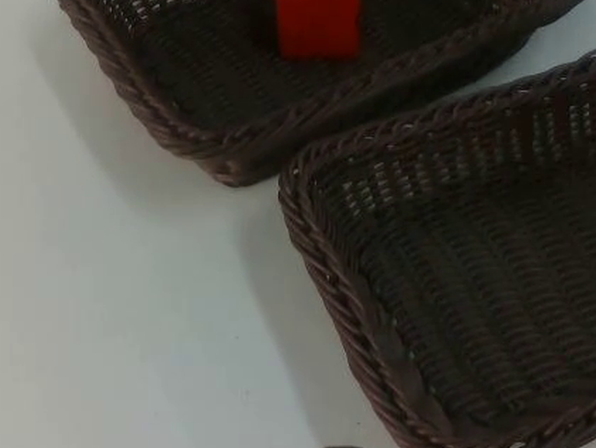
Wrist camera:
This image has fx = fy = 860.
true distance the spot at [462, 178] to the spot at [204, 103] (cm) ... 16.3
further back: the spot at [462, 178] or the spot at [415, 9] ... spot at [415, 9]
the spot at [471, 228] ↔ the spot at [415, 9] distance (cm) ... 17.6
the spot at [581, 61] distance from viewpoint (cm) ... 48.5
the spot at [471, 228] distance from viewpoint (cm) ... 48.2
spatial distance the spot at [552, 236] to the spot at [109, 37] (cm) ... 26.9
